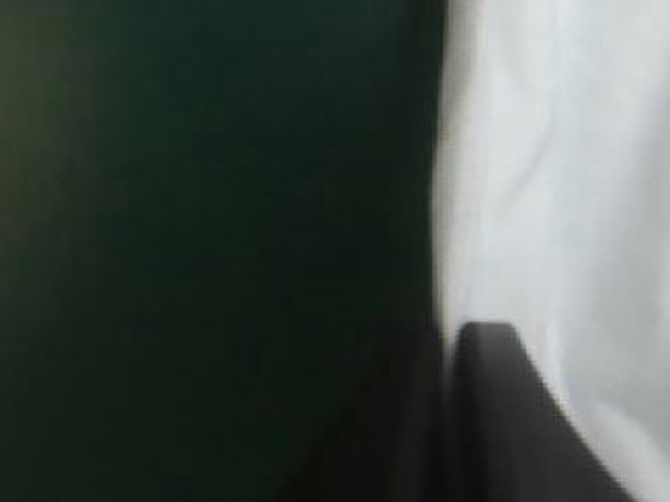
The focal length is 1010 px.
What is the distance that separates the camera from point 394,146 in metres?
0.204

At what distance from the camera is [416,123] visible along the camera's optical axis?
203mm

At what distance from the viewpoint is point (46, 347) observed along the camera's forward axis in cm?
21.3

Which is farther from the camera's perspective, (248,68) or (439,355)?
(248,68)

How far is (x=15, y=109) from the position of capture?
0.674 ft

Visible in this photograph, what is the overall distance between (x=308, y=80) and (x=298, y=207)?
26 mm

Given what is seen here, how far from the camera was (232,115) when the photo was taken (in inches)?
8.05

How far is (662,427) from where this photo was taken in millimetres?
208

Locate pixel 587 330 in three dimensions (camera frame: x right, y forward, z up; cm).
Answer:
(5.1, 20.6, -1.6)

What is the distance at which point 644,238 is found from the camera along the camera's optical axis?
20.3 centimetres

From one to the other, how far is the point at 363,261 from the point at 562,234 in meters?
0.041

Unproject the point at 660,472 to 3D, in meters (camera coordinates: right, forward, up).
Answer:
(0.067, 0.210, -0.046)

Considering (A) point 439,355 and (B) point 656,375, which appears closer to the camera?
(A) point 439,355

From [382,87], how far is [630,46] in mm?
52

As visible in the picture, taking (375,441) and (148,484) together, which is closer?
(375,441)

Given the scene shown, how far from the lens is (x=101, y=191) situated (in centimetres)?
20.8

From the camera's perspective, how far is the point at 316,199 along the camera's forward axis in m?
0.207

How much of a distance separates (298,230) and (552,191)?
2.05 inches

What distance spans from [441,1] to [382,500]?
5.42 inches

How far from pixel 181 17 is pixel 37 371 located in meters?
0.076

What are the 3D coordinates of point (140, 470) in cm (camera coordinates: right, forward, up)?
(-3.8, 21.7, -4.3)
